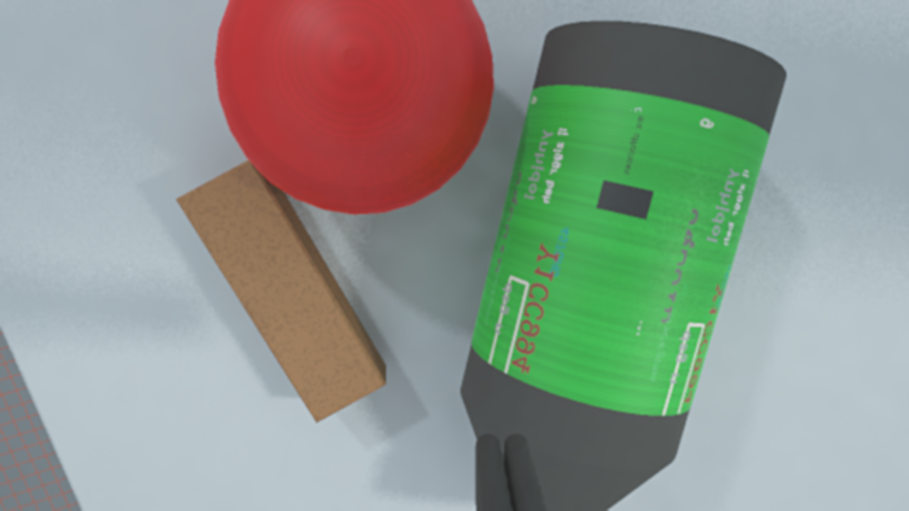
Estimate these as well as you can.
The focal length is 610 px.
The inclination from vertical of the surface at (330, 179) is 40°.
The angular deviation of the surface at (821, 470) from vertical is 90°.
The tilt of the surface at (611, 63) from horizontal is 41°.
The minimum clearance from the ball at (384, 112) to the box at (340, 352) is 0.5 centimetres.
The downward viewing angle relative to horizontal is 79°.
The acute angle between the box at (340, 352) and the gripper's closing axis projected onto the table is 62°.
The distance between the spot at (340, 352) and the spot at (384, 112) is 7.9 centimetres.
